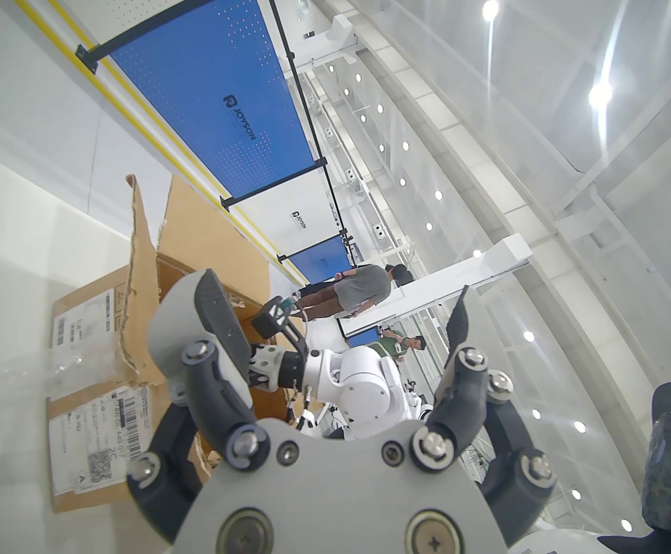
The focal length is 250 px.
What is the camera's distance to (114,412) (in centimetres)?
22.5

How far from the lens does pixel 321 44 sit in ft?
23.590

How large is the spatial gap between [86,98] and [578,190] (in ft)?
22.213

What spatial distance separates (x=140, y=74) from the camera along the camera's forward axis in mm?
1479

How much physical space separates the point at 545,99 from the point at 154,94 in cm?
613.2

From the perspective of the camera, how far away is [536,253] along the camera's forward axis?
5155 mm

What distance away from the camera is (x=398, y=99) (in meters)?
7.115

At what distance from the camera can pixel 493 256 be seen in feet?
18.604

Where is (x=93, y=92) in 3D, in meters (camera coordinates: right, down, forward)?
(-1.425, -1.054, 1.289)

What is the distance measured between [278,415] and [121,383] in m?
0.313

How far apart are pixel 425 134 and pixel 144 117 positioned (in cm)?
685.7

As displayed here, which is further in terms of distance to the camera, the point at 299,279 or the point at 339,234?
the point at 299,279

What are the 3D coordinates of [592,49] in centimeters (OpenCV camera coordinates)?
(384.2, -351.5, 323.4)

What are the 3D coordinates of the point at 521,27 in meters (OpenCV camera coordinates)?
(3.205, -4.488, 3.991)

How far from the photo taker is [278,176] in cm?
250.6

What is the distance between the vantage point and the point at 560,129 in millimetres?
4370

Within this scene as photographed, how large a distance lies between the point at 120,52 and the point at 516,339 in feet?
26.071

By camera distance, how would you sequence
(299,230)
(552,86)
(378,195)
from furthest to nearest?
(378,195), (552,86), (299,230)

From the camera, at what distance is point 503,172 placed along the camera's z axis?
5.768m

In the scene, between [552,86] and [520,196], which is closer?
[552,86]

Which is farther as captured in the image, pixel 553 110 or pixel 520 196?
pixel 520 196

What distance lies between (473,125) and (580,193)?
290.5 centimetres

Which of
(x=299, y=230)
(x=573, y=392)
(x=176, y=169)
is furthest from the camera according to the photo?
(x=573, y=392)
